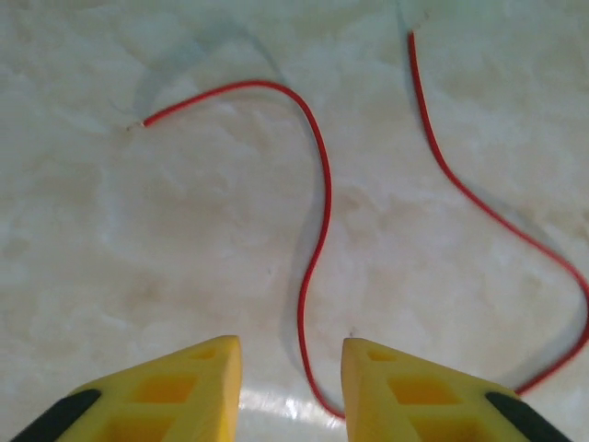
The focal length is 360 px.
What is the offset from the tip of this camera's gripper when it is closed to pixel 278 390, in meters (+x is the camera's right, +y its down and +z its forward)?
(-0.006, 0.051, 0.092)

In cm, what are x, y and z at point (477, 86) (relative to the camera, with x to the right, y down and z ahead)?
(10.1, -7.4, 19.2)

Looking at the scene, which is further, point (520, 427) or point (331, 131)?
point (331, 131)

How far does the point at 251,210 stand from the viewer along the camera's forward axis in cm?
18.6

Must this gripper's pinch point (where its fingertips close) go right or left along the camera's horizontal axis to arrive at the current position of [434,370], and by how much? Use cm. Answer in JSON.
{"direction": "right", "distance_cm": 2.9}

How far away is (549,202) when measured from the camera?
192 millimetres

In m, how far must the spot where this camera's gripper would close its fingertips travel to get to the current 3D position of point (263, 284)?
0.093

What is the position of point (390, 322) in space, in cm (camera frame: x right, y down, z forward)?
(5.3, 5.1, 18.8)

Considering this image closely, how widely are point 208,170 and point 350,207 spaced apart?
75 millimetres

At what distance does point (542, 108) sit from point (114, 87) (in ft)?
0.744

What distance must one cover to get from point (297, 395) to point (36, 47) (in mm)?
224

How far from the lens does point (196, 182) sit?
186 millimetres

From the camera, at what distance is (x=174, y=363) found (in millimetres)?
75

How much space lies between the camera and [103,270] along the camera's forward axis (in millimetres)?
183

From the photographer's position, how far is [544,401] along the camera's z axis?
0.190 metres

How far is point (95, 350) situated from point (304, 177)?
0.454 feet

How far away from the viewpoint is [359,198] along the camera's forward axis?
18.8 centimetres

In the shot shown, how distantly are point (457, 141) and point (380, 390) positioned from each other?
0.535 ft

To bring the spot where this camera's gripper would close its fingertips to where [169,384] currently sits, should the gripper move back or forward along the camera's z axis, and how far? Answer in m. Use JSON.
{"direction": "back", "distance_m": 0.022}

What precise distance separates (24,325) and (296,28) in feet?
0.679

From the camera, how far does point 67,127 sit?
0.602ft

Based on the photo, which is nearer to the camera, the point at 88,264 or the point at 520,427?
the point at 520,427

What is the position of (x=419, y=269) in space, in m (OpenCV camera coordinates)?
(0.068, 0.024, 0.189)

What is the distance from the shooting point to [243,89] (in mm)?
187

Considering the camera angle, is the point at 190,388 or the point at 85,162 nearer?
the point at 190,388
